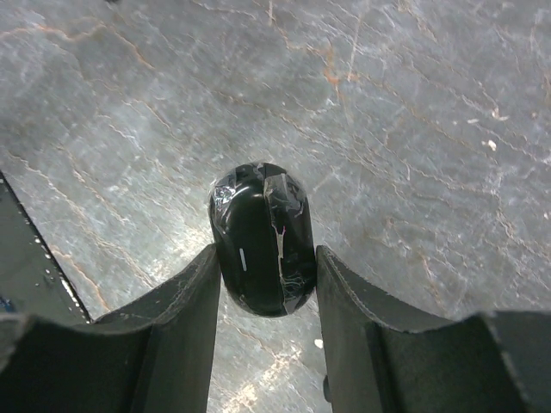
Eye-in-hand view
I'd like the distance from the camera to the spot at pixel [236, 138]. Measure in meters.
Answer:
0.293 m
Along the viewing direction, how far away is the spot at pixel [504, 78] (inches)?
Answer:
10.2 in
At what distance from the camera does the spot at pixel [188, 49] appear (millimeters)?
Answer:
311 mm
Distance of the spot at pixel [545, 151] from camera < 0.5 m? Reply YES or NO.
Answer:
YES
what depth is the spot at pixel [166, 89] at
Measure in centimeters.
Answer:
31.0 cm
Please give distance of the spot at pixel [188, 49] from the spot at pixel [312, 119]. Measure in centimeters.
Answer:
13.6 cm
